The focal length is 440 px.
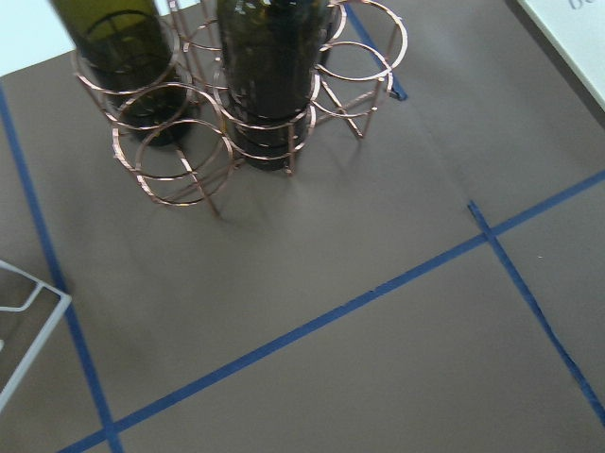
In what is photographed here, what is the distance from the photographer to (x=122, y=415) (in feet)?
1.339

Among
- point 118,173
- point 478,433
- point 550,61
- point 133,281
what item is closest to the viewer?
point 478,433

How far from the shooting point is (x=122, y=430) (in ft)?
1.327

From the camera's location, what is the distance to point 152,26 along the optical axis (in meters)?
0.369

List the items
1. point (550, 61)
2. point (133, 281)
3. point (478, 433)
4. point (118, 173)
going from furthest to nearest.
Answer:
point (550, 61) → point (118, 173) → point (133, 281) → point (478, 433)

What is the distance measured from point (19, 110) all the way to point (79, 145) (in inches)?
3.47

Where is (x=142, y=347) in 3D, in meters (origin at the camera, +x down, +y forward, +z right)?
(0.115, 0.426, -0.156)

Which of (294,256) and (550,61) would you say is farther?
(550,61)

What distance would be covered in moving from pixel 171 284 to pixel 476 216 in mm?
327

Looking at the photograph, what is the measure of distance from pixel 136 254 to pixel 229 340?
13.1 centimetres

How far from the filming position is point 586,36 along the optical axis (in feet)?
1.764

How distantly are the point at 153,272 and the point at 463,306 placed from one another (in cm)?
31.5

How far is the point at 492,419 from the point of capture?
41.1 cm

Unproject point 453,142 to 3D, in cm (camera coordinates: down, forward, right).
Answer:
(-9.7, 49.5, 16.9)

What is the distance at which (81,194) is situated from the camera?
47.2 cm

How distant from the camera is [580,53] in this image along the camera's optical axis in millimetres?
530

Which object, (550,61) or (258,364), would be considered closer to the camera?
(258,364)

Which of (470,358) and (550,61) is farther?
(550,61)

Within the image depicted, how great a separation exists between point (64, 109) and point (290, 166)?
10.62 inches

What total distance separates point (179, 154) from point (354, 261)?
0.226 metres

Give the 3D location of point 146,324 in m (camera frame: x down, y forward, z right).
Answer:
(0.094, 0.433, -0.153)

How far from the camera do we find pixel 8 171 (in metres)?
0.479

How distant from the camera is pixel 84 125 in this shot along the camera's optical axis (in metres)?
0.497
